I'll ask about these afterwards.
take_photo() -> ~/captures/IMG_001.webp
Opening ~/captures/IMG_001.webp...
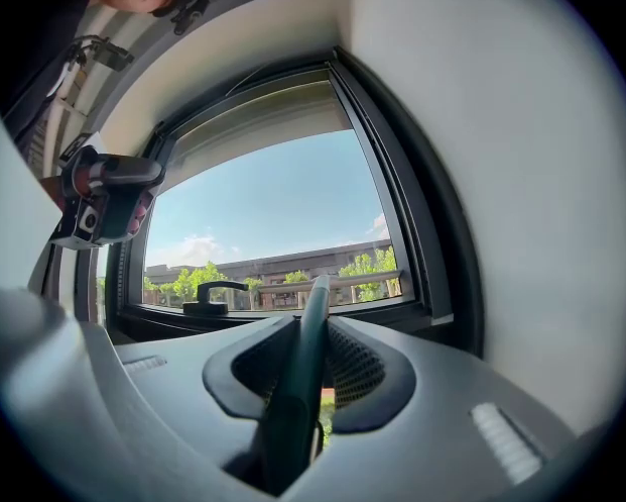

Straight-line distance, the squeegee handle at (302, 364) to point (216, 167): 0.649 m.
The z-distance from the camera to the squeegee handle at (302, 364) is 0.079 m.
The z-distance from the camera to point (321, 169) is 0.391 m.
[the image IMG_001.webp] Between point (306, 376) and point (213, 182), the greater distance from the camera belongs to point (213, 182).
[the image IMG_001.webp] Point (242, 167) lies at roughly 0.453 m from the camera.
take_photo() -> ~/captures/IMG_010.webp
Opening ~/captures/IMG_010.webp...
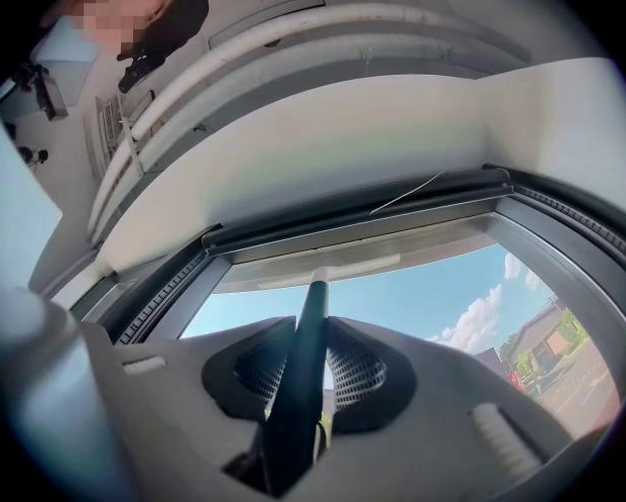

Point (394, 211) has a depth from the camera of 0.241 m.
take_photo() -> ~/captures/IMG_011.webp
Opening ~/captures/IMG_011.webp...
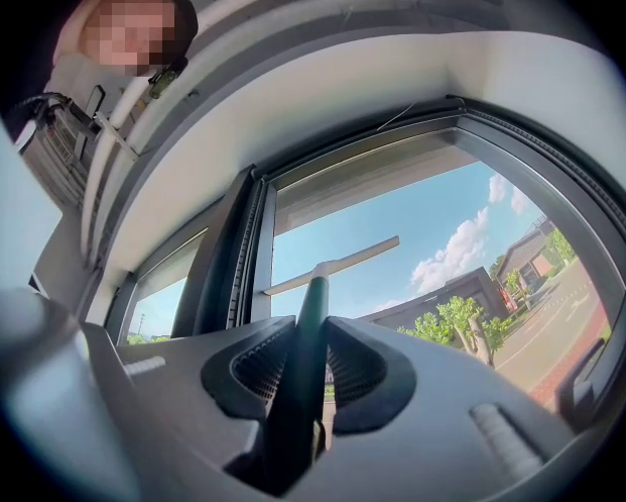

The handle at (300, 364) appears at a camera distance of 0.079 m.
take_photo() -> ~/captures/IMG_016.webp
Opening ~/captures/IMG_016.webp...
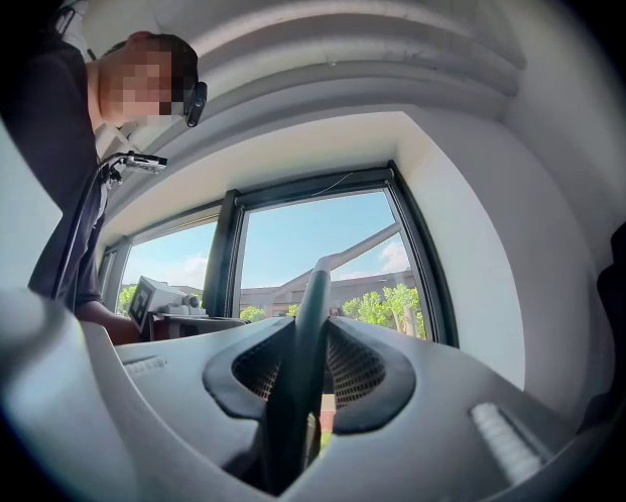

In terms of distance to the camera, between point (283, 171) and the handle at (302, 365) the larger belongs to point (283, 171).
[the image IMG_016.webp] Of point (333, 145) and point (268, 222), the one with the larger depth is point (268, 222).
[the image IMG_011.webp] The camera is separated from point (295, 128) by 0.424 m.
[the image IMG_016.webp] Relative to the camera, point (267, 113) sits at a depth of 0.513 m.
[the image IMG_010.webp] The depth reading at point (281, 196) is 0.376 m.
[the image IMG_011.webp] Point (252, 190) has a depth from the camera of 0.395 m.
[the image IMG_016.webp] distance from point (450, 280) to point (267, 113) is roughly 0.937 m
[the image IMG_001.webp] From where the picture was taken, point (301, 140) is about 0.419 m away.
